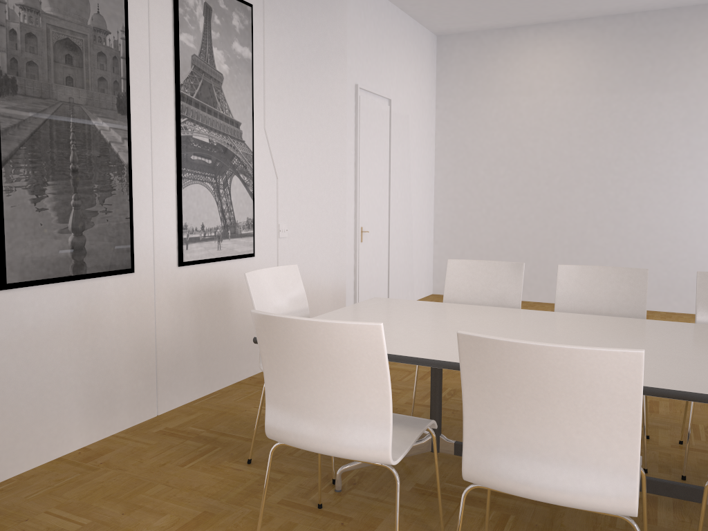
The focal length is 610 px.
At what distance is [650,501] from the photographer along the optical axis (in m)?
2.64

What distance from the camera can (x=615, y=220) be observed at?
24.4 ft

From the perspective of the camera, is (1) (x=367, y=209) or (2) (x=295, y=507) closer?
(2) (x=295, y=507)

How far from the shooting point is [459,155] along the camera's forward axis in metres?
8.22

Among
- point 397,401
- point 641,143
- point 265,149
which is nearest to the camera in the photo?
point 397,401

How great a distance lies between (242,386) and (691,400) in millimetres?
3033

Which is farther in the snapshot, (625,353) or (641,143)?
(641,143)

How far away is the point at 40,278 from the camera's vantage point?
9.55 ft

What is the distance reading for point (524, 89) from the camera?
25.5 feet

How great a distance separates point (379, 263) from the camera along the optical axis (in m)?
6.81

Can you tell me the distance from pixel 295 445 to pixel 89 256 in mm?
1726

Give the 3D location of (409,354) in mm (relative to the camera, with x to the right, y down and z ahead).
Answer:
(206, 376, 2265)

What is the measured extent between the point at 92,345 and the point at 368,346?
77.9 inches

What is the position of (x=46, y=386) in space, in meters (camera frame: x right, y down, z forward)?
(-1.50, 0.65, 2.98)

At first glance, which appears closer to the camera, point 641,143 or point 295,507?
point 295,507

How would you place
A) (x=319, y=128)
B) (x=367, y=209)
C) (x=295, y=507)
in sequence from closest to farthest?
1. (x=295, y=507)
2. (x=319, y=128)
3. (x=367, y=209)

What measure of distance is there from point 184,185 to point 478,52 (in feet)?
18.0

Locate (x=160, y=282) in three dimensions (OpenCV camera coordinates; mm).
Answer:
(-1149, 176, 3632)

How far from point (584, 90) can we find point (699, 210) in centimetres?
194

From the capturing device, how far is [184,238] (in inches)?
149

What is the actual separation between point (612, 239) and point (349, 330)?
21.2 ft

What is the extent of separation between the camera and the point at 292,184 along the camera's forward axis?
4.89m

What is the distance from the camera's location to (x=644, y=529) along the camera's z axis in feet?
6.50
